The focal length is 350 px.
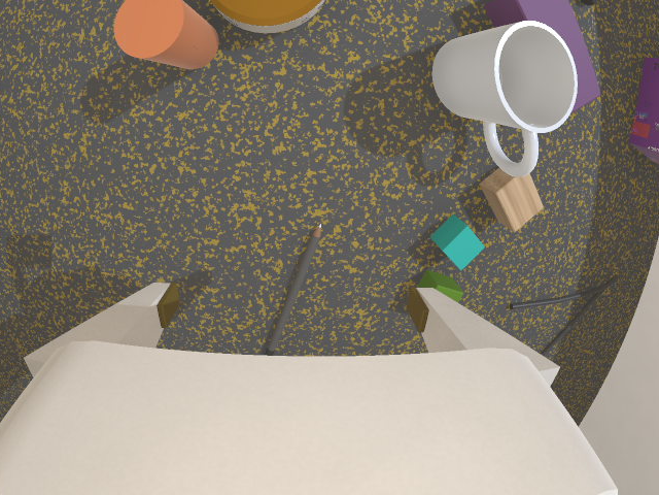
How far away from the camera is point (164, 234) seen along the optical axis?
0.262m

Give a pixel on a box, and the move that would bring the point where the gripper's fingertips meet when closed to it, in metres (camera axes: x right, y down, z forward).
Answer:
(656, 120), offset (0.359, -0.149, 0.098)

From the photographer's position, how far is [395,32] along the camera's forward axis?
21.8 cm

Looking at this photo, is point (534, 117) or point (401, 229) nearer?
point (534, 117)

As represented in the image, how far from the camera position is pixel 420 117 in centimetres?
24.6

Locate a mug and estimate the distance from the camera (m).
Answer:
[524,84], 0.208 m

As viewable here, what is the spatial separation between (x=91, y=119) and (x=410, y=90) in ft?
0.822

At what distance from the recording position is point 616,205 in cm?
30.2

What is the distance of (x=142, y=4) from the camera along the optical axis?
0.121m

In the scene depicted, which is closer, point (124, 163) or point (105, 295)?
point (124, 163)

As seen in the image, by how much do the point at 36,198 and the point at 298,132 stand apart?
0.246 metres

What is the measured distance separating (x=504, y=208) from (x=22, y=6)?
1.466 feet

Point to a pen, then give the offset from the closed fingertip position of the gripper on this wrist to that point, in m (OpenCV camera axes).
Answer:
(293, 290), offset (-0.016, 0.017, 0.157)

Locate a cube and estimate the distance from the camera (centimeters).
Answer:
(457, 241), 26.2 centimeters

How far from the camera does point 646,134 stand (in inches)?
9.64

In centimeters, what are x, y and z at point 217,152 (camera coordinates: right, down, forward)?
(-8.2, -7.1, 24.1)

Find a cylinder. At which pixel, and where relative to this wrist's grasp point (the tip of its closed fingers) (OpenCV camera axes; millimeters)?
[165, 33], offset (-62, -122, -1)

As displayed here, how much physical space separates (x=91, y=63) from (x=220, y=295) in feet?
0.746

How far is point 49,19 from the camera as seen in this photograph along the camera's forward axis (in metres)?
0.170

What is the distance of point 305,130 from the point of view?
24.2 centimetres

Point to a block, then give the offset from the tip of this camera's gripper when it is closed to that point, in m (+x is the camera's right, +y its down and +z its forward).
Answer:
(512, 198), offset (0.162, -0.058, 0.120)

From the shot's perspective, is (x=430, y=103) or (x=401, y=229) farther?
(x=401, y=229)

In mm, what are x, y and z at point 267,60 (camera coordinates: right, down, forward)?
(-42, -133, 217)
